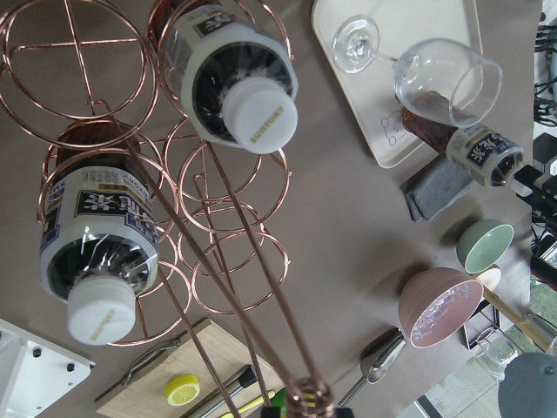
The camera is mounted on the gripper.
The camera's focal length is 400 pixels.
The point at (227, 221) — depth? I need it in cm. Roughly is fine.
The point at (227, 221) sits about 58 centimeters away.
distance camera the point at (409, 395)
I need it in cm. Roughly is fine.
130 centimeters, roughly.
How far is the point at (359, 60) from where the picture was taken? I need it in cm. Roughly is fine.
The camera is 50 centimeters from the point at (359, 60).
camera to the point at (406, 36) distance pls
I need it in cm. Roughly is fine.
Depth: 51 centimeters.
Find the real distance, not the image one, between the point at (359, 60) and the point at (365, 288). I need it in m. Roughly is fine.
That's roughly 0.51 meters.
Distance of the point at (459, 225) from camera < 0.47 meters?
nope
